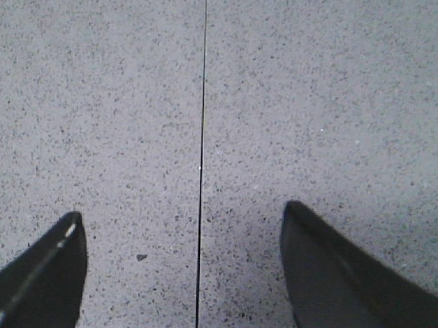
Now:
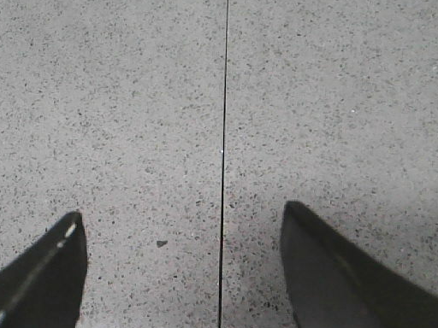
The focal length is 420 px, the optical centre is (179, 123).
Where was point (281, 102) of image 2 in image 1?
[256, 120]
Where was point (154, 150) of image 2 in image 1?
[135, 167]
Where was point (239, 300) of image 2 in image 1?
[215, 311]
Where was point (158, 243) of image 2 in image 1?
[138, 256]
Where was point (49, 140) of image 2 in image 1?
[31, 157]
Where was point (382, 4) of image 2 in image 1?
[349, 29]
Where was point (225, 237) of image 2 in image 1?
[202, 250]
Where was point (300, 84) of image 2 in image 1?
[273, 103]
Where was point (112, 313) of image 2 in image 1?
[93, 326]
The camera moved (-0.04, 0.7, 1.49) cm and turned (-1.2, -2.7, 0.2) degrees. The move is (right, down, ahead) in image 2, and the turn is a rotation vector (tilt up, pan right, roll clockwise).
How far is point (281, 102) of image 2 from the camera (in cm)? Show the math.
Match in image 1: (256, 120)
Lens distortion: small
Without the rotation = (256, 120) rotated by (1.2, 2.7, -0.2) degrees = (277, 111)
Parallax in y = 111 − 102 = 9 px, too small to triangulate
Depth ≈ 32.4 cm
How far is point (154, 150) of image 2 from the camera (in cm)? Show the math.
Match in image 1: (135, 167)
Lens distortion: small
Without the rotation = (135, 167) rotated by (1.2, 2.7, -0.2) degrees = (155, 158)
Parallax in y = 158 − 150 = 8 px, too small to triangulate
Depth ≈ 32.1 cm
